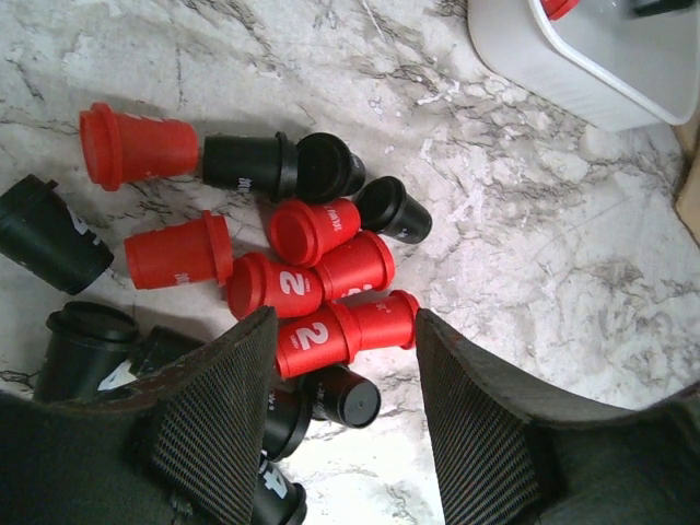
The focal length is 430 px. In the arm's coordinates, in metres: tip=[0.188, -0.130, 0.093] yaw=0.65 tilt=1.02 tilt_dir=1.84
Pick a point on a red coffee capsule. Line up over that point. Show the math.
Red coffee capsule: at (290, 289)
Spot straight below the gripper: (246, 303)
Error right in the image ≈ 0.012 m
Error up in the image ≈ 0.008 m
Image right, in the arm's axes = (cos(yaw), sin(yaw)) = (cos(0.65), sin(0.65)) = (0.796, 0.605)
Image up, in the arm's axes = (-sin(yaw), cos(yaw)) = (-0.605, 0.796)
Move = error right × image right + error up × image up = 0.012 × (0.796, 0.605) + 0.008 × (-0.605, 0.796) = (0.005, 0.014) m
New position = tip + move = (0.188, -0.130) + (0.005, 0.014) = (0.193, -0.116) m
Distance to move = √(0.005² + 0.014²) = 0.015 m
Already lined up (within 0.02 m)? 0.015 < 0.02, so yes
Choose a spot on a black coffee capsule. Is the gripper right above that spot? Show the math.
Black coffee capsule: at (45, 237)
Spot straight below the gripper: (246, 303)
Error right in the image ≈ -0.088 m
Error up in the image ≈ 0.028 m
Image right, in the arm's axes = (cos(yaw), sin(yaw)) = (cos(0.65), sin(0.65)) = (0.796, 0.605)
Image up, in the arm's axes = (-sin(yaw), cos(yaw)) = (-0.605, 0.796)
Move = error right × image right + error up × image up = -0.088 × (0.796, 0.605) + 0.028 × (-0.605, 0.796) = (-0.087, -0.031) m
New position = tip + move = (0.188, -0.130) + (-0.087, -0.031) = (0.101, -0.161) m
Distance to move = √((-0.087)² + (-0.031)²) = 0.092 m
Lined up (within 0.02 m)? 0.092 ≥ 0.02, so no
